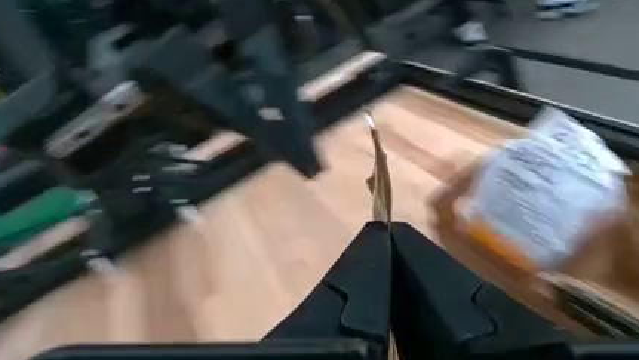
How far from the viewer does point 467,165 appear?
41.7cm

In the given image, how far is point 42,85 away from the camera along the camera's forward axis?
194 mm

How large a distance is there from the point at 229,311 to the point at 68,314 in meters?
0.205

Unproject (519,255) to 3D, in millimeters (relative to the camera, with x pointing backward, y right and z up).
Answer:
(-258, 110, -41)

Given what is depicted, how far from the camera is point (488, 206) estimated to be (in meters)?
0.282

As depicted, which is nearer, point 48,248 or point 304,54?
point 304,54

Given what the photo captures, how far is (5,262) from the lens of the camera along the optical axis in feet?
2.118

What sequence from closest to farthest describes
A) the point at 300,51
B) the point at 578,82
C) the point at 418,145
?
the point at 300,51, the point at 418,145, the point at 578,82

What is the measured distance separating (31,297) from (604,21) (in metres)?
2.798

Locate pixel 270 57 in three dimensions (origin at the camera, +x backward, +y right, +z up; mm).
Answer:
(-190, -19, 49)

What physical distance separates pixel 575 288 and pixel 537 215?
0.045 meters

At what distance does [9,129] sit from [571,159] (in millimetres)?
263

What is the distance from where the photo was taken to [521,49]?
8.375 feet

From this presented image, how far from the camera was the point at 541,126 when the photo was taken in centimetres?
27.5

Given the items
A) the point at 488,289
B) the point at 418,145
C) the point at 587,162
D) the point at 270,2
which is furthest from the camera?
the point at 418,145

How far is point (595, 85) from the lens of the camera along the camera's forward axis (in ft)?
6.492

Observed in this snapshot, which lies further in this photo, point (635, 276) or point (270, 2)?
point (635, 276)

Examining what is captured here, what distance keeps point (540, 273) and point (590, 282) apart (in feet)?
0.078

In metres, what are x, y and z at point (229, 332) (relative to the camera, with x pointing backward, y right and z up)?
(-0.373, -0.068, -0.115)

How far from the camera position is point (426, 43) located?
320.7 centimetres

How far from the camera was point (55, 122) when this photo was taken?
0.648 ft

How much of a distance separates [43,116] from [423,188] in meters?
0.304

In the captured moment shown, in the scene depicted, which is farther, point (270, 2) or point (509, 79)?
point (509, 79)
